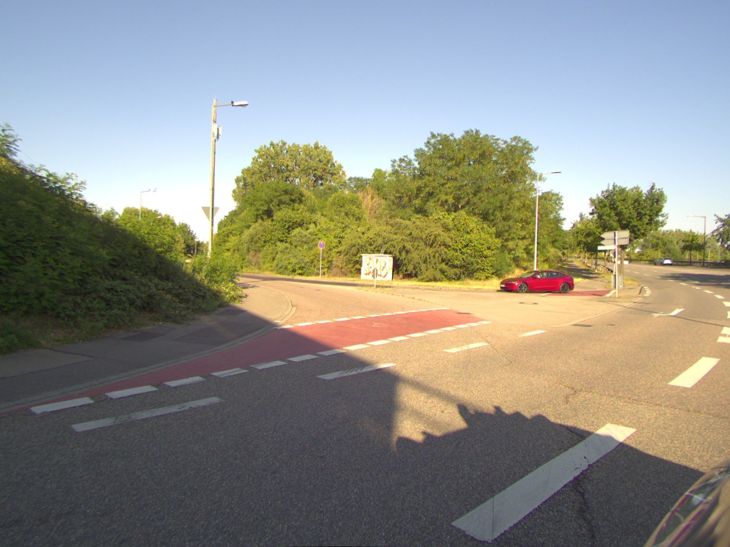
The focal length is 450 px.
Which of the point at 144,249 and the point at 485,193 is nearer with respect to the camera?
the point at 144,249

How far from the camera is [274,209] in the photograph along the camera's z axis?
49.6 metres

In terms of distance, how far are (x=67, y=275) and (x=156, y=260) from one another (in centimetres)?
387

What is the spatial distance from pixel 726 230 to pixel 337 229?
6706 centimetres

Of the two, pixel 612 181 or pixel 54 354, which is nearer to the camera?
pixel 54 354

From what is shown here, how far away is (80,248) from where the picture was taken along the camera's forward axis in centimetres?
919

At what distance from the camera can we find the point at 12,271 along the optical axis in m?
7.98

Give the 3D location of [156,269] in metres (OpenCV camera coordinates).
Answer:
(-6.09, -0.10, 12.83)

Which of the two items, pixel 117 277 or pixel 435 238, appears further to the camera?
pixel 435 238

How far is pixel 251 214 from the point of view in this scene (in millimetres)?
52531

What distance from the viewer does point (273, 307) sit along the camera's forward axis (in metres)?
13.8

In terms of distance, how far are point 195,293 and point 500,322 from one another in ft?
27.9

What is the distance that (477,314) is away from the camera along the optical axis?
14395 mm

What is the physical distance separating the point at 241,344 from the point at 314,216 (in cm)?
3847

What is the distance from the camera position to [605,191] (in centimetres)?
3834

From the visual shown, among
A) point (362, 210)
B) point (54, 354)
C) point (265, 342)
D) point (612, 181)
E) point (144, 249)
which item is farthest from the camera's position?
point (362, 210)

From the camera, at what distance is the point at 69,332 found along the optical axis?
7.75 metres

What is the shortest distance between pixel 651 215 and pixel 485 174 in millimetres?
13203

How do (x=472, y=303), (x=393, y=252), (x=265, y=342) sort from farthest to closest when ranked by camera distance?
(x=393, y=252)
(x=472, y=303)
(x=265, y=342)

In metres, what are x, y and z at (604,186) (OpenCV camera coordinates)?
(20.05, -7.05, 39.38)

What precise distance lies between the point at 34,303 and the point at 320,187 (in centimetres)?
7209

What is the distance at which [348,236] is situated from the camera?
3914 cm

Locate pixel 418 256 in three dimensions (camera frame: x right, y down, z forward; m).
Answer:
(4.19, -1.26, 36.09)
